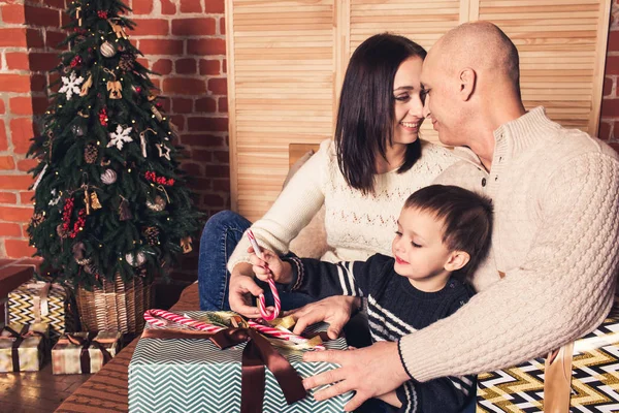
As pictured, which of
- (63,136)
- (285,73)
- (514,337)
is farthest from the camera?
(285,73)

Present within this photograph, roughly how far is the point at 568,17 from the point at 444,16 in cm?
57

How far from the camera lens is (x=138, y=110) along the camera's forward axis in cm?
250

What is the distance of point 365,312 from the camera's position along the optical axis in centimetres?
156

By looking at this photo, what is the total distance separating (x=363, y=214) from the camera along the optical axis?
5.91ft

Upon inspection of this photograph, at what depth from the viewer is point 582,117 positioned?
2727 millimetres

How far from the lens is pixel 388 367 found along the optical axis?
3.69 feet

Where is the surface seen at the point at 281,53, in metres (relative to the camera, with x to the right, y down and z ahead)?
(-0.15, -0.81, 3.00)

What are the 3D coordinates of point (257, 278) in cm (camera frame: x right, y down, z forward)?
(-15, 21, 165)

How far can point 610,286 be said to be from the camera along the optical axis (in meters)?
1.05

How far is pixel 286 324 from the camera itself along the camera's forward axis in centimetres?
128

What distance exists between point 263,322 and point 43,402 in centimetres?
144

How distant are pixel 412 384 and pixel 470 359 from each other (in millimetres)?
179

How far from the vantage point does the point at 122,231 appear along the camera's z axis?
253cm

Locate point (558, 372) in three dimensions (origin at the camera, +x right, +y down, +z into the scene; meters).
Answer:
(0.44, 0.29, 1.01)

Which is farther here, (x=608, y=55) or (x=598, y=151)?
(x=608, y=55)

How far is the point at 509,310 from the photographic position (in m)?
1.02

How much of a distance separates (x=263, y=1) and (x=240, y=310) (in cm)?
200

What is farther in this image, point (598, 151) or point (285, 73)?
point (285, 73)

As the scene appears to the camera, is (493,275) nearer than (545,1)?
Yes

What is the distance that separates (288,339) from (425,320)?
333 millimetres

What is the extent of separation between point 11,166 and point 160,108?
943 millimetres

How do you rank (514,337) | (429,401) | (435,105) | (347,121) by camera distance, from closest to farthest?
(514,337) → (429,401) → (435,105) → (347,121)
